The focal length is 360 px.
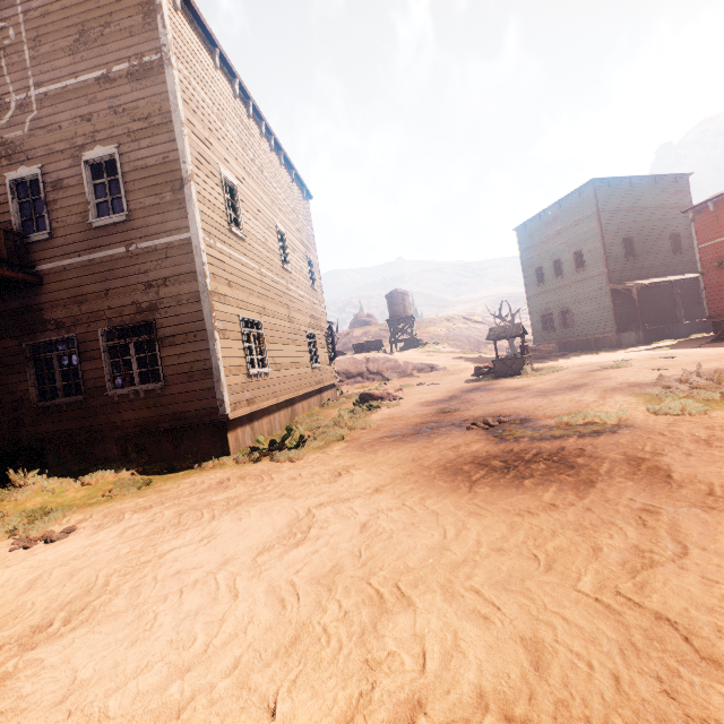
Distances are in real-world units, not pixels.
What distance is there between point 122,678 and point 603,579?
10.0 ft

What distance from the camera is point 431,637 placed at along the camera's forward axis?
6.91ft

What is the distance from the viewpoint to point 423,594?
97.7 inches

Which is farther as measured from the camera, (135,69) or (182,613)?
(135,69)

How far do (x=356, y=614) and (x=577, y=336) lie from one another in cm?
2938

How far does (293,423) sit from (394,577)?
29.4 ft

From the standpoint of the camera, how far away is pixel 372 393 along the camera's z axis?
14.5 meters

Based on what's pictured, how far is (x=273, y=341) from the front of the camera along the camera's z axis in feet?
37.1

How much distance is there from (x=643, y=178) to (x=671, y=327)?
10599mm

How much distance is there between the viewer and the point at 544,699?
1.65 m

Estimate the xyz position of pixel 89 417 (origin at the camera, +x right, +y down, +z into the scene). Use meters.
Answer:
(-6.28, 1.29, 8.35)

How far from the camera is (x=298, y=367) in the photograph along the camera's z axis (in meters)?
13.4

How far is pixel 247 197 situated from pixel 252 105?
417cm

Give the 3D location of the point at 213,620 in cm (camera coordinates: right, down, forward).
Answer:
(-107, 185, 260)

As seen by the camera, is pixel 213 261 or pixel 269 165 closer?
pixel 213 261

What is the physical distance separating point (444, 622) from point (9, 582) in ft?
14.3

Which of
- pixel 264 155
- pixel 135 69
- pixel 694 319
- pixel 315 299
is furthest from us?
pixel 694 319

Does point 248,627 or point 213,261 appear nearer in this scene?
point 248,627

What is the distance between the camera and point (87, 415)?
328 inches

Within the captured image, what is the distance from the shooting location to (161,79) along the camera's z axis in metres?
7.97

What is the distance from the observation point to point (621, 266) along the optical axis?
23.9m

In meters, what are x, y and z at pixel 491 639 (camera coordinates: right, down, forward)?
(0.73, 1.56, 2.04)

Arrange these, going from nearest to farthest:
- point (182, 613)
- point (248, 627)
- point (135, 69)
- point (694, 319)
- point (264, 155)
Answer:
point (248, 627)
point (182, 613)
point (135, 69)
point (264, 155)
point (694, 319)
